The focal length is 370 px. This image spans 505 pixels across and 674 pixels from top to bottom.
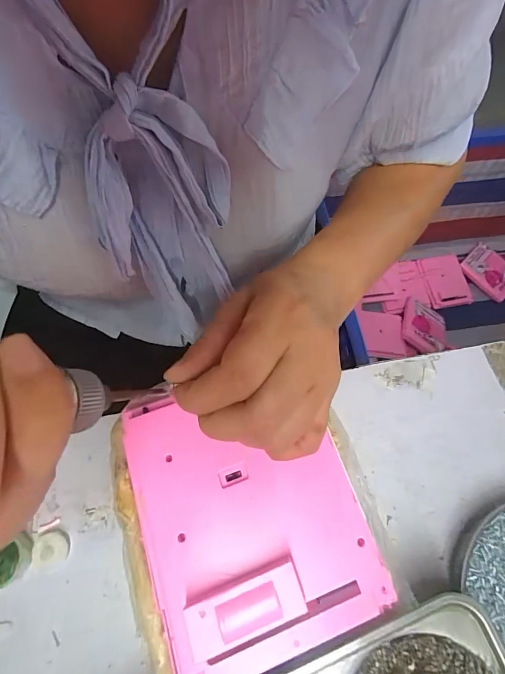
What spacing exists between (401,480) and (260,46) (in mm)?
299

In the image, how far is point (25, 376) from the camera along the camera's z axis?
0.287 ft

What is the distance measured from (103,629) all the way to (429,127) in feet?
1.343

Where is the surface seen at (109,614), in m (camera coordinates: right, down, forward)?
(-0.094, 0.184, 0.262)

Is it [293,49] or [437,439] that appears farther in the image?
[437,439]

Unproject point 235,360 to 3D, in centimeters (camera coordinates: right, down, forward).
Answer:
(-0.7, 1.0, 16.7)

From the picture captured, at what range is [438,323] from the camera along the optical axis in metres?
0.985

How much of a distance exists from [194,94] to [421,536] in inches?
12.75

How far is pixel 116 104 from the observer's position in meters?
0.173

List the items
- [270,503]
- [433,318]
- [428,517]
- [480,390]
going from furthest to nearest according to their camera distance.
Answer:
1. [433,318]
2. [480,390]
3. [428,517]
4. [270,503]

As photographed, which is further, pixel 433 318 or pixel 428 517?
pixel 433 318

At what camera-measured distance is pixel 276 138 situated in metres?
0.215

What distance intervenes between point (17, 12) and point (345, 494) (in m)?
0.284

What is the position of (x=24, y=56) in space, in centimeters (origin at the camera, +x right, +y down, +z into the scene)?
(-9.5, -11.8, 15.5)

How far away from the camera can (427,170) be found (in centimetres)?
30.7

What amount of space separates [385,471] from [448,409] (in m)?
0.077

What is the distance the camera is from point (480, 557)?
0.252m

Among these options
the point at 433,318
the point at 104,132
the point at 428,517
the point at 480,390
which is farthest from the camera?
the point at 433,318

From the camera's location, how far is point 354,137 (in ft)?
0.868

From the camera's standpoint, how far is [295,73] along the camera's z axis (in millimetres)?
195

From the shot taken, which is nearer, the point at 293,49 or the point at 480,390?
the point at 293,49

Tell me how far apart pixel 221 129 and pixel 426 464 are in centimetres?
28.1

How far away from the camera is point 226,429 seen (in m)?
0.177
